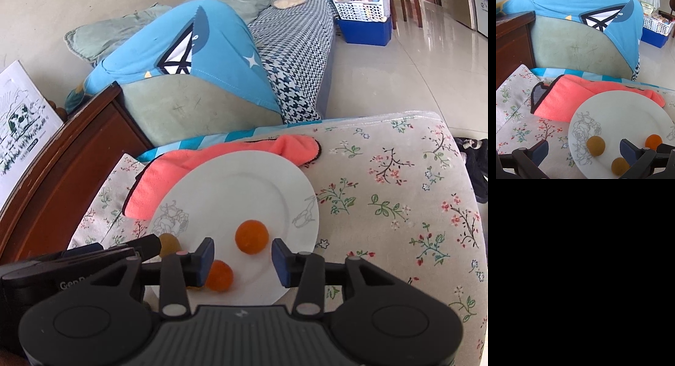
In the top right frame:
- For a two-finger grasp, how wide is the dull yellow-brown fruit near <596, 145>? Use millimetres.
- approx. 27 millimetres
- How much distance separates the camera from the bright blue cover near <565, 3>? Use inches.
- approx. 10.6 inches
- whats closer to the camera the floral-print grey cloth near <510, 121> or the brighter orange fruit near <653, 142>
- the brighter orange fruit
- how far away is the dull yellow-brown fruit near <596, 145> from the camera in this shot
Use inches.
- approx. 7.9 inches
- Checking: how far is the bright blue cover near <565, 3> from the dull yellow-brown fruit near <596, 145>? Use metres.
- approx. 0.331 metres
